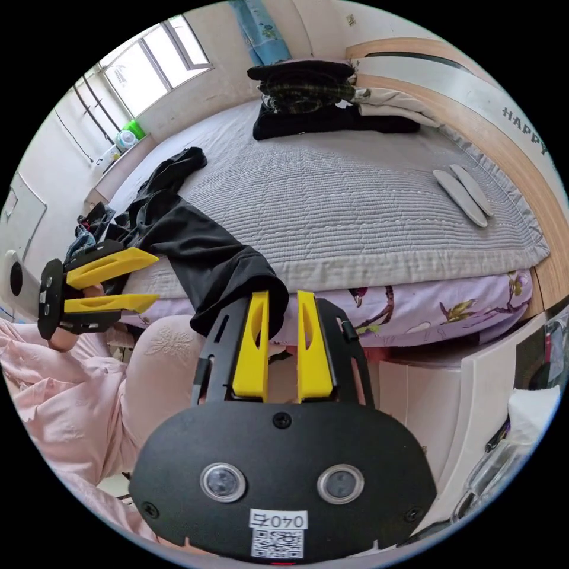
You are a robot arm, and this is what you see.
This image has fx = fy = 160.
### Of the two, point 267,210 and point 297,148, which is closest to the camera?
point 267,210

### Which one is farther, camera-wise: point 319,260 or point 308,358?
point 319,260

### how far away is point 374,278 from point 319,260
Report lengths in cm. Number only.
8.5

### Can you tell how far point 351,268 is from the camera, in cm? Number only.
22.2

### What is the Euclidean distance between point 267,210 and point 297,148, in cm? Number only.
27.7

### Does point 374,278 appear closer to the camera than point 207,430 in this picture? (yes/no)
No.

